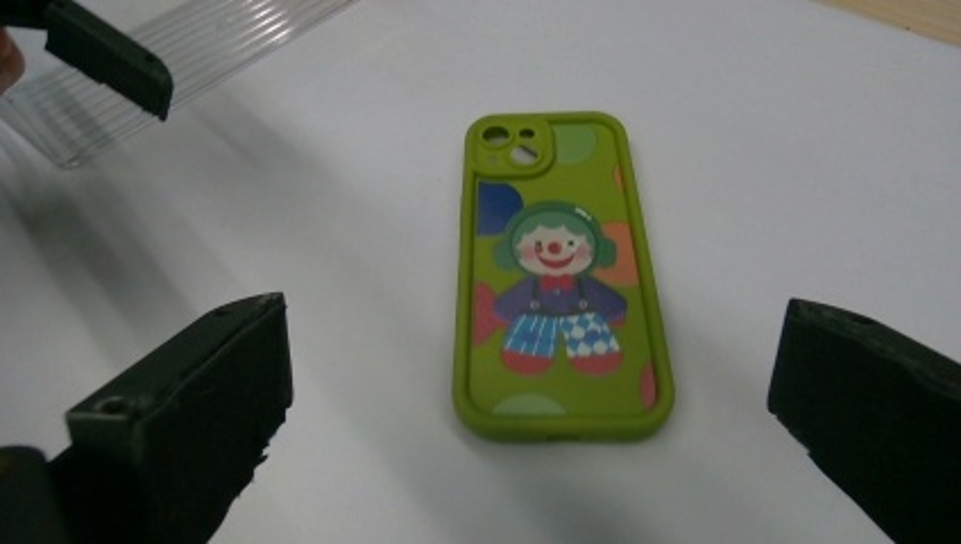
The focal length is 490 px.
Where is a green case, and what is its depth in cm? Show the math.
Pixel: (563, 361)
Opposite edges: (458, 276), (653, 276)
Size in the image = 653 - 458 = 195 px
True size ≈ 7.4 cm
Distance = focal length * true size / size in the image = 490 * 7.4 / 195 = 18.6 cm
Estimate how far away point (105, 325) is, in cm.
21.0
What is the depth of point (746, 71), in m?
0.260
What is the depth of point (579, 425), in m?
0.160
